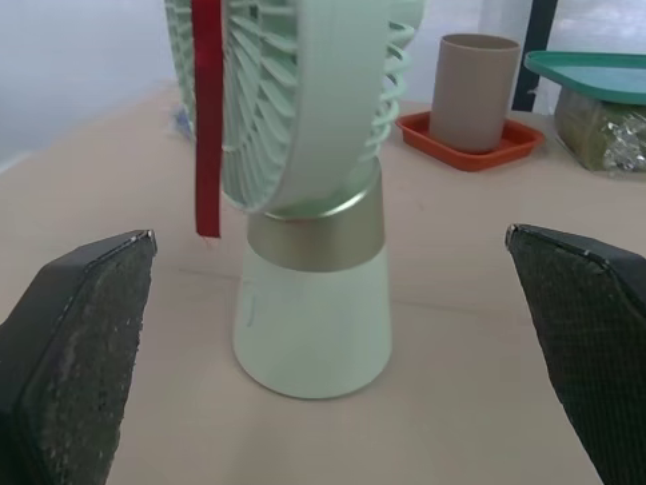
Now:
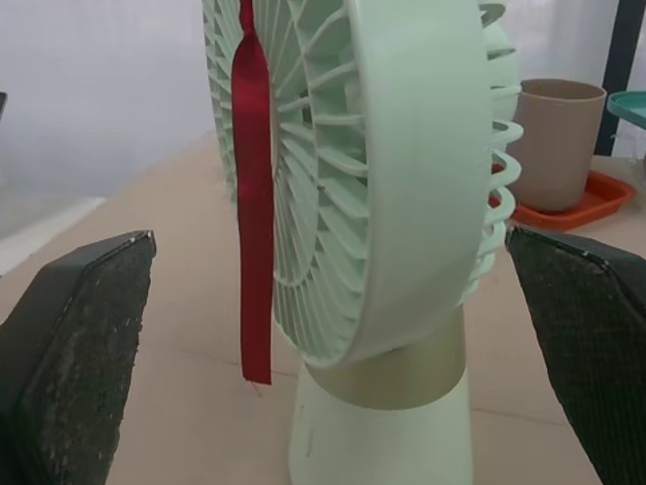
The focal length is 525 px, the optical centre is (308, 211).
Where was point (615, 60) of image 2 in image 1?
[536, 27]
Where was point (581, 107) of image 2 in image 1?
[497, 58]
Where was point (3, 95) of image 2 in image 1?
out of view
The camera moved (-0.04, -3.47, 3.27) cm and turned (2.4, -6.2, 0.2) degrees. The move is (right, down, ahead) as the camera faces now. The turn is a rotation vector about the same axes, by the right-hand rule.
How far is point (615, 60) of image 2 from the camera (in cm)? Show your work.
Same point in image 1: (536, 27)
Lens distortion: small
With the camera's turn undone = (536, 27) rotated by (-2.4, 6.2, -0.2) degrees = (603, 41)
Parallax in y = 41 - 60 = -19 px
Pixels from centre = 41 - 211 = -170 px
Depth = (focal length * move down - pixels from centre * move ahead) / parallax = (525 * (-3.47) - (-170) * 3.27) / (-19) = (-1821.75 - (-555.9)) / (-19) = -1265.85 / (-19) = 66.6 cm
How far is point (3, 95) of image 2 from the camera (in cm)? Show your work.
Same point in image 1: out of view, so can't triangulate
Estimated depth ≈ 63.8 cm
